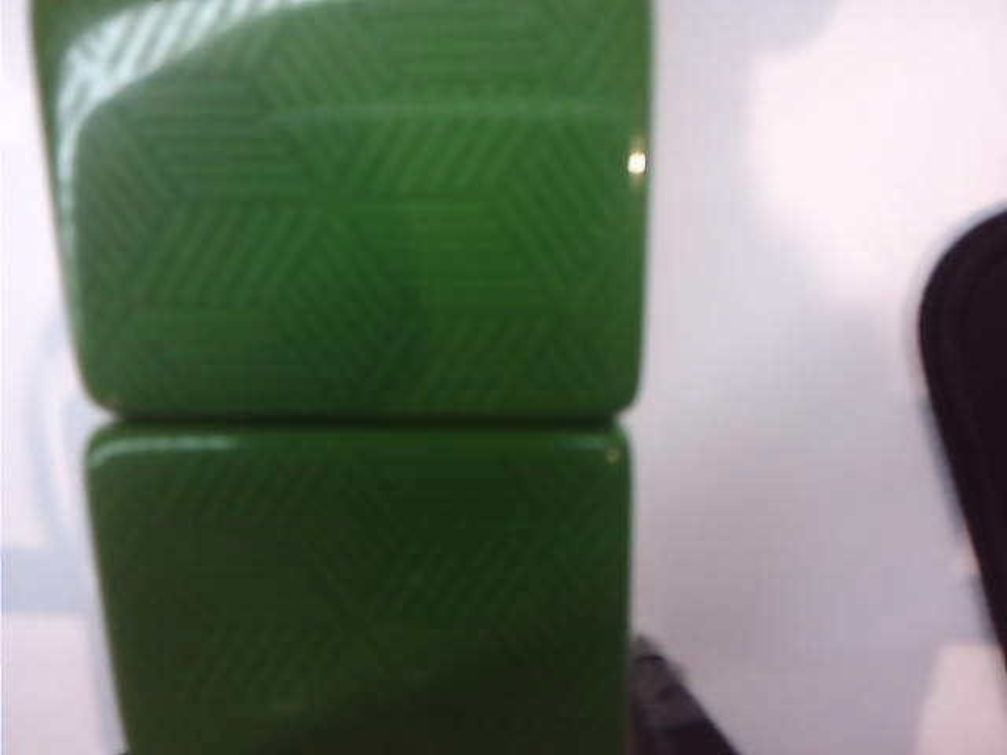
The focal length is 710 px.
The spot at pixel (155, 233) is 4.7 centimeters above the tabletop.
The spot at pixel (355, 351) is 4.5 centimeters above the tabletop.
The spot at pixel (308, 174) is 4.6 centimeters above the tabletop.
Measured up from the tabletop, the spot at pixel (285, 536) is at 4.5 centimeters.
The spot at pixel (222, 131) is 4.7 centimeters above the tabletop.
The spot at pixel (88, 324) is 4.5 centimeters above the tabletop.
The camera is 9.7 centimeters above the tabletop.
